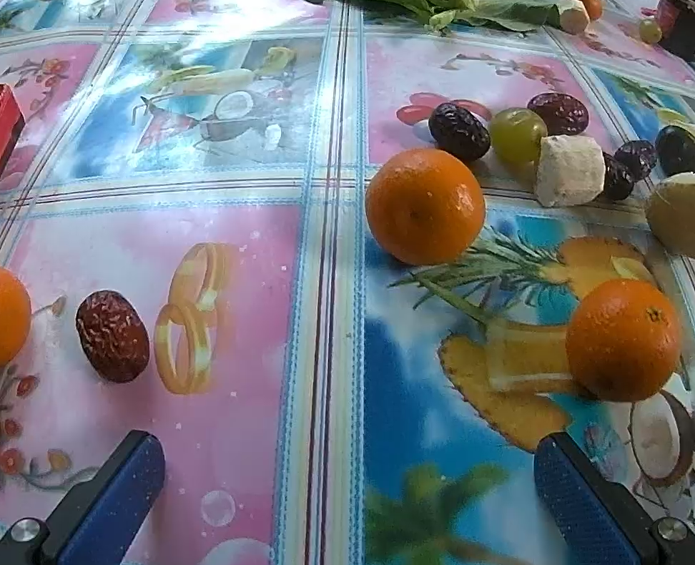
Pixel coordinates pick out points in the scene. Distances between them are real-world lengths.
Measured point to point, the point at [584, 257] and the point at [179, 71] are 8.4 in apart.
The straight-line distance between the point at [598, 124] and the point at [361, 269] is 6.0 in.
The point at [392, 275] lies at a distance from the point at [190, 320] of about 2.4 in.
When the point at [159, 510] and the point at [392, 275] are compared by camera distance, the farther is the point at [392, 275].
